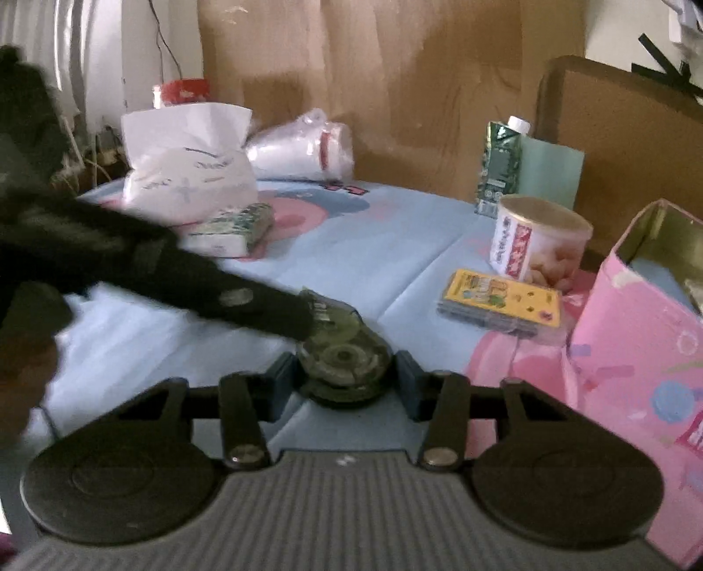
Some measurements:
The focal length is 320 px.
<question>Could you estimate how far pixel (328,20) is from the camera, in millimeters? Roughly is fine.</question>
<answer>411</answer>
<question>By how much does the camera's distance to the blue cloth at pixel (351,245) exceed its distance to the green pouch at pixel (338,346), in millimeters? Roughly is fine.</question>
<answer>151</answer>
<question>Distance of pixel (570,253) from the lens, in millimeters? Roughly is fine.</question>
<answer>197</answer>
